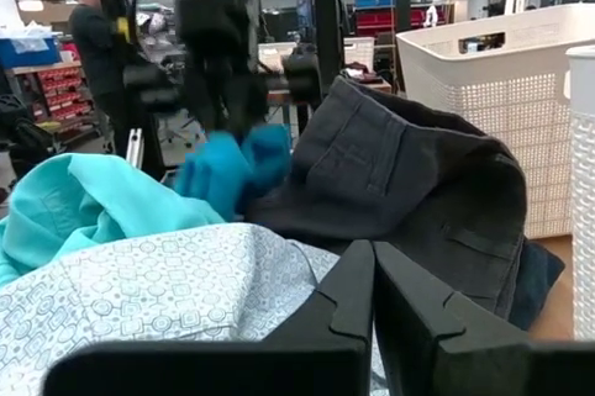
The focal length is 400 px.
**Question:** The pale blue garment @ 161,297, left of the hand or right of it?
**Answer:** Left

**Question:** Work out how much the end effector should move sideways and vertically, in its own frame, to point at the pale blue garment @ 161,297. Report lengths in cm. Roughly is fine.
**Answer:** Left by 9 centimetres, down by 5 centimetres

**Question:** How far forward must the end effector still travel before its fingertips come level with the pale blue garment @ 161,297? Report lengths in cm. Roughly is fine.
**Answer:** About 6 centimetres

